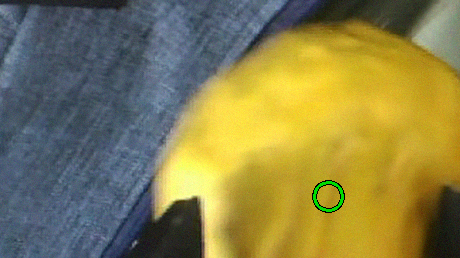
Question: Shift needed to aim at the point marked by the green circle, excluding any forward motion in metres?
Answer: 0.002 metres to the right, 0.015 metres up

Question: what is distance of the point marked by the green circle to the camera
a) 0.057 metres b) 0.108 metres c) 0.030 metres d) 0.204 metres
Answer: b

